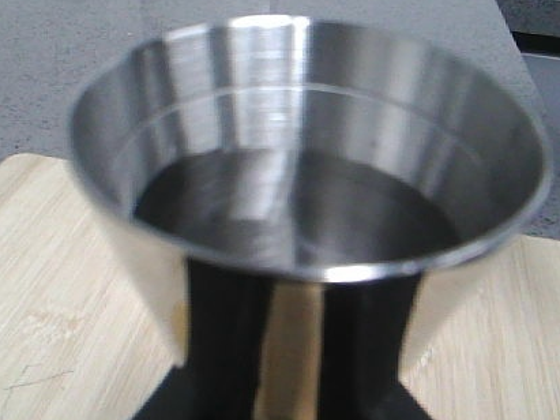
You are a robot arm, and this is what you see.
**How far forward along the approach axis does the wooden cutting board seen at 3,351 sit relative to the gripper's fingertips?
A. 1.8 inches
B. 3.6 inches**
B

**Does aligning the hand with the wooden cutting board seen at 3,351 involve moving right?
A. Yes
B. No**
B

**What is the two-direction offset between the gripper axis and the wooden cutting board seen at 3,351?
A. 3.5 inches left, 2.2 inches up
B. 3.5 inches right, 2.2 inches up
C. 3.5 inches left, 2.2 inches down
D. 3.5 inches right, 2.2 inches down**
C

